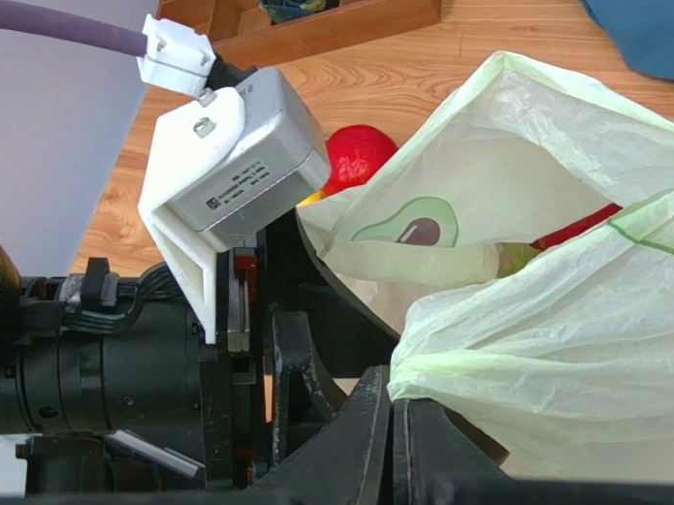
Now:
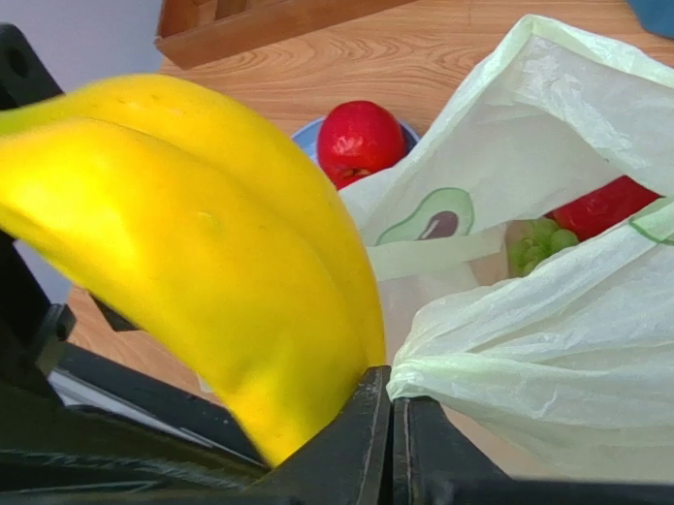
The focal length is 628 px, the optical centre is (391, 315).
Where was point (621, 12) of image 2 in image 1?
[606, 50]
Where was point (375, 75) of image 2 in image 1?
[368, 102]
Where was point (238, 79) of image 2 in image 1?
hidden
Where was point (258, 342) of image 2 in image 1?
moved
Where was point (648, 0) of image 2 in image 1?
[633, 40]
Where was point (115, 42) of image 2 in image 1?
[107, 60]
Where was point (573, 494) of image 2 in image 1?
on the gripper
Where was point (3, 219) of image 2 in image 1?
moved
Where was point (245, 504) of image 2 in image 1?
on the gripper
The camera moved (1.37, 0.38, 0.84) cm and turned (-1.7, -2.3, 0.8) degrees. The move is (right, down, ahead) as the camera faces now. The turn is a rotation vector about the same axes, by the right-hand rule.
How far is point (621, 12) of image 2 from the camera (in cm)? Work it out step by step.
Same point in image 1: (606, 50)
Lens distortion: small
Corrected for the turn = (606, 50) rotated by (1.7, 2.3, -0.8) degrees = (634, 20)
Parallax in x = 634 − 621 = 13 px
Pixels from centre = 634 − 391 = 243 px
Depth = (focal length × move right − pixels from centre × move ahead) / parallax = (628 × 1.37 − 243 × 0.84) / 13 = (860.36 − 204.12) / 13 = 656.24 / 13 = 50.5 cm
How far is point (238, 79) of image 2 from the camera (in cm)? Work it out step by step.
Same point in image 1: hidden, so can't triangulate
Depth by eye ≈ 70.5 cm
